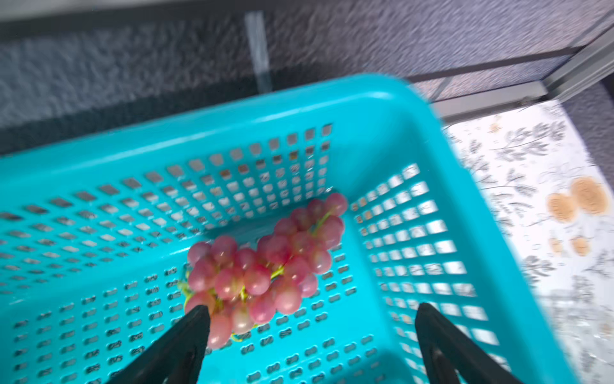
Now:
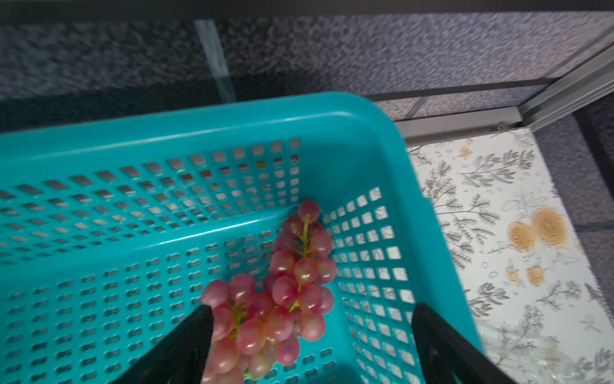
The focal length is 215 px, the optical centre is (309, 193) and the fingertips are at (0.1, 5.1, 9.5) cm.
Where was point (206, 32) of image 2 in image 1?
[254, 25]
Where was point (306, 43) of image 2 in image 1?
[343, 29]
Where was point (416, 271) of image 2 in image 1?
[466, 242]
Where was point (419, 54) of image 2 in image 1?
[448, 32]
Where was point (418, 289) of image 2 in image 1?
[469, 260]
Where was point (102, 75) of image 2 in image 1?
[156, 77]
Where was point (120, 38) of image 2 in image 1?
[176, 38]
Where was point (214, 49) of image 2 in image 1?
[258, 43]
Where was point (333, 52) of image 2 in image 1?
[367, 37]
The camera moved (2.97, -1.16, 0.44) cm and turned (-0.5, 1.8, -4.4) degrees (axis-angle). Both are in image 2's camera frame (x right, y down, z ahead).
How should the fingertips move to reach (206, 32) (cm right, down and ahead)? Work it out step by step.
Match in image 1: (254, 25)
Lens distortion: small
Without the rotation = (254, 25) rotated by (0.5, -1.8, 4.4) degrees = (260, 17)
Parallax in x = 260 - 206 = 54 px
Pixels from centre = 260 - 309 = -49 px
Depth = (focal length × move right - pixels from centre × move ahead) / parallax = (215 × 2.97 - (-49) × 0.44) / 54 = (638.55 - (-21.56)) / 54 = 660.11 / 54 = 12.2 cm
Right of the camera ≈ -5.9 cm
Down from the camera ≈ -8.5 cm
From the fingertips = (right, down, depth) - fingertips = (-5.9, -8.5, 12.2) - (0.1, 5.1, 9.5) = (-6.0, -13.6, 2.7) cm
Between the fingers? no
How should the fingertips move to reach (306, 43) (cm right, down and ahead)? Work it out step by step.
Match in image 1: (343, 29)
Lens distortion: small
Without the rotation = (343, 29) rotated by (0.5, -1.8, 4.4) degrees = (349, 30)
Parallax in x = 349 - 306 = 43 px
Pixels from centre = 349 - 309 = 40 px
Depth = (focal length × move right - pixels from centre × move ahead) / parallax = (215 × 2.97 - 40 × 0.44) / 43 = (638.55 - 17.6) / 43 = 620.95 / 43 = 14.4 cm
Right of the camera ≈ -0.2 cm
Down from the camera ≈ -9.4 cm
From the fingertips = (right, down, depth) - fingertips = (-0.2, -9.4, 14.4) - (0.1, 5.1, 9.5) = (-0.3, -14.5, 4.9) cm
Between the fingers? no
